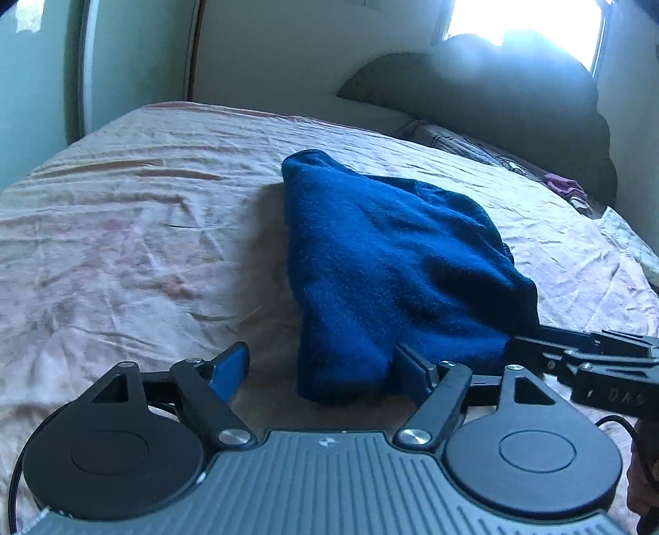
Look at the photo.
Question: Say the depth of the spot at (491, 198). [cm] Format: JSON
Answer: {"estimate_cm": 48.8}

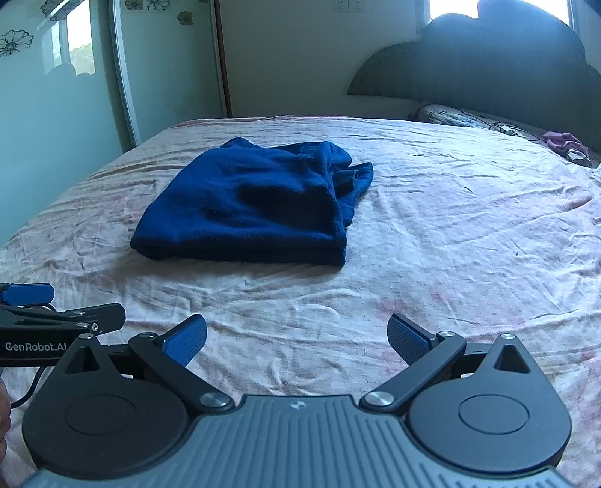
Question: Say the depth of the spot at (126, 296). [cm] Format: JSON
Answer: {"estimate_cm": 21.6}

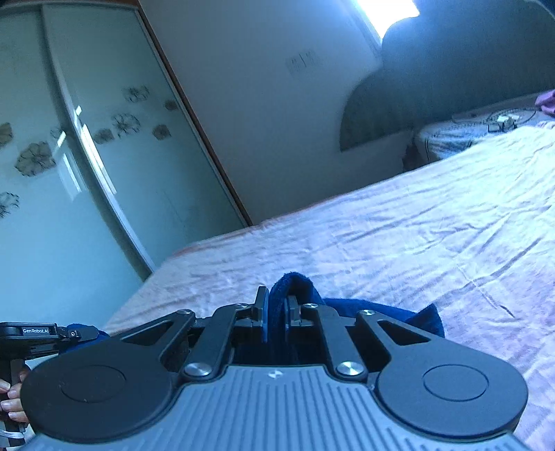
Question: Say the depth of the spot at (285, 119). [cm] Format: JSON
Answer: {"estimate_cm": 131.9}

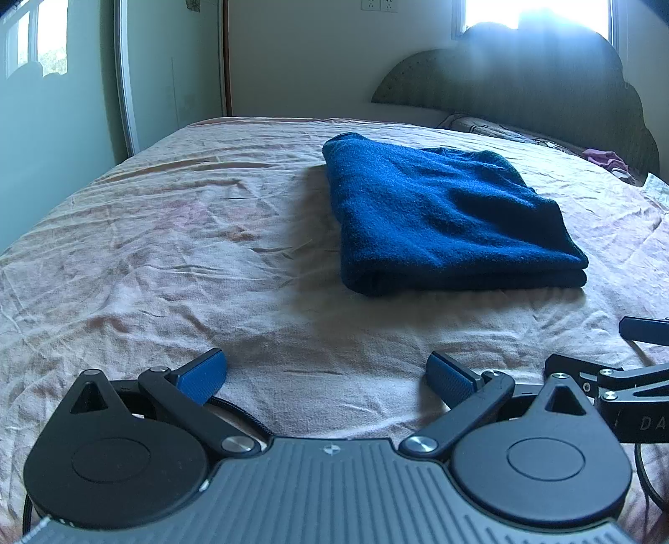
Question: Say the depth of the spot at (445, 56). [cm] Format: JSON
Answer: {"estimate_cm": 111.1}

